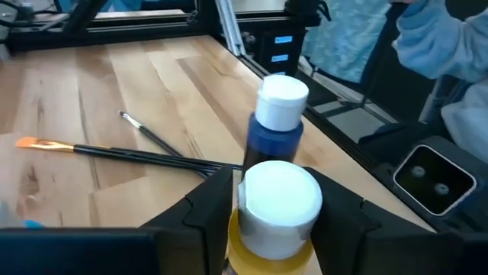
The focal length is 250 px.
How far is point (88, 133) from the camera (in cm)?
23.2
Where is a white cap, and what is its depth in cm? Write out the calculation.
Location: (284, 91)
Opposite edges: (273, 130), (287, 77)
Size in pixels = √((287 - 273)² + (130 - 77)²) = 55 px
Physical size ≈ 3.0 cm
Distance = focal length · physical size / size in pixels = 250 · 3.0 / 55 = 13.6 cm
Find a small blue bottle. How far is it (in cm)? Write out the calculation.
Location: (275, 128)
Opposite edges: (249, 124), (302, 132)
Size in pixels = √((302 - 249)² + (132 - 124)²) = 54 px
Physical size ≈ 3.1 cm
Distance = focal length · physical size / size in pixels = 250 · 3.1 / 54 = 14.4 cm
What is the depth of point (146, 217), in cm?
17.2
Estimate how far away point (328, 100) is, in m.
1.91
